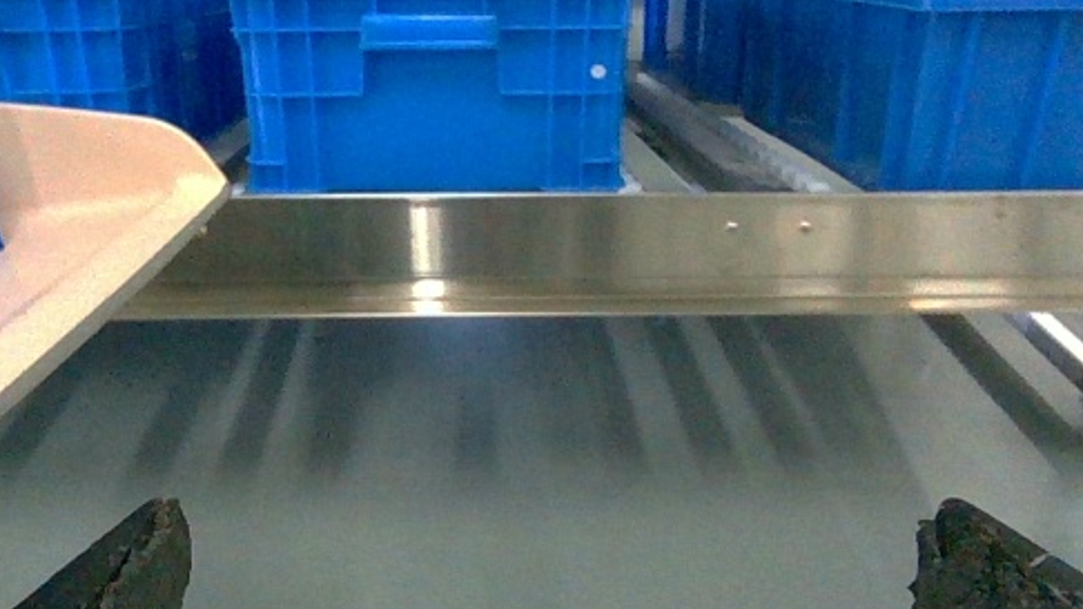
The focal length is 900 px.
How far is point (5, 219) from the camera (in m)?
0.36
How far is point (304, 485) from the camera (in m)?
0.97
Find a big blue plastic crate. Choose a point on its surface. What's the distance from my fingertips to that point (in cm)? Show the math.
Where the fingertips would meet: pixel (544, 533), depth: about 10.1 cm
Big blue plastic crate: pixel (435, 81), depth: about 68.8 cm
Forward = object depth - fingertip depth = 68.8 - 10.1 = 58.7 cm
Right of the fingertips: about -3.1 cm
Down from the fingertips: about -21.5 cm
Straight-line distance = sqrt(forward^2 + right^2 + down^2) = sqrt(58.7^2 + (-3.1)^2 + (-21.5)^2) = 62.6 cm
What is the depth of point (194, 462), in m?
1.01
